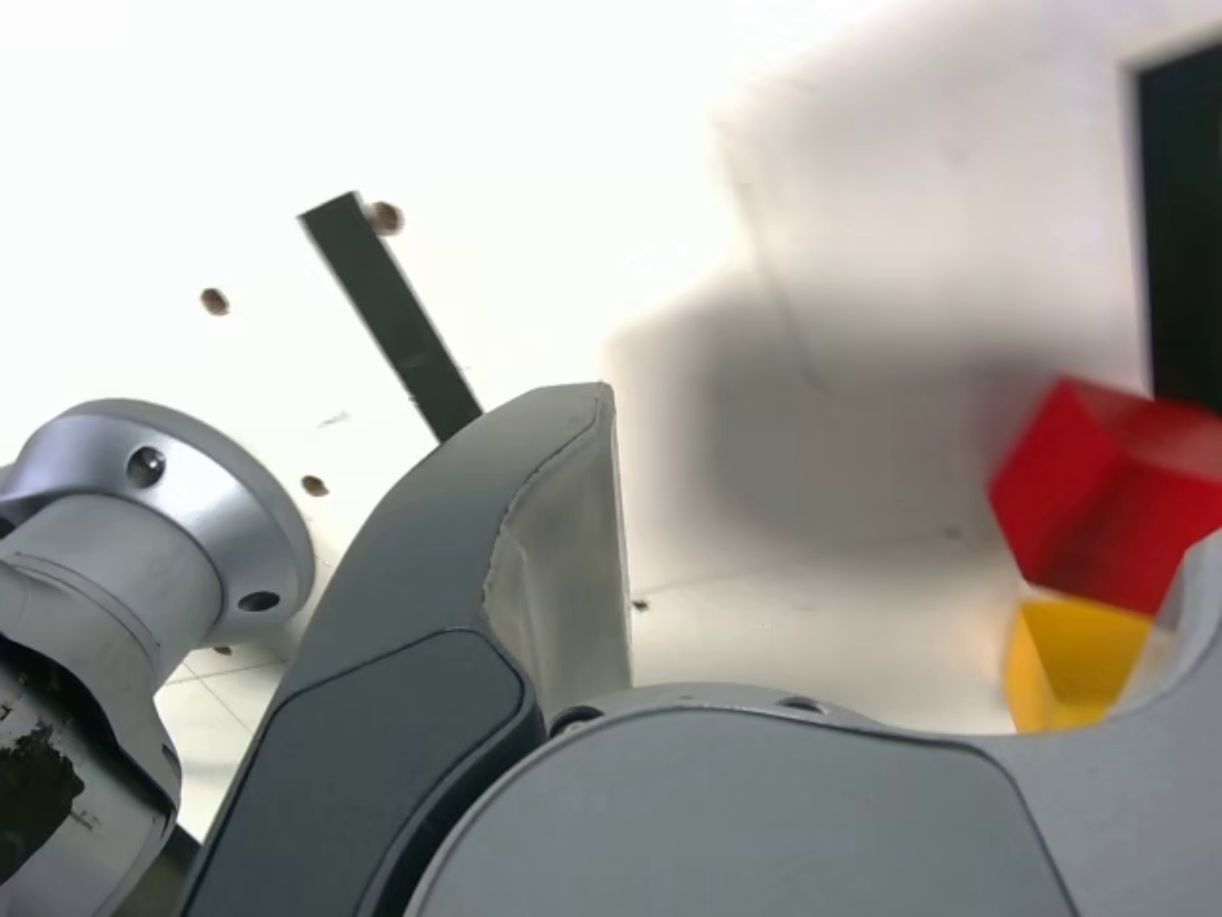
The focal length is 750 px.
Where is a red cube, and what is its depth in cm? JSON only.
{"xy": [1104, 491], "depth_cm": 16.0}
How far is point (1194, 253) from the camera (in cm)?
16.8
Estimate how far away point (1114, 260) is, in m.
0.171
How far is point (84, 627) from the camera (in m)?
0.207
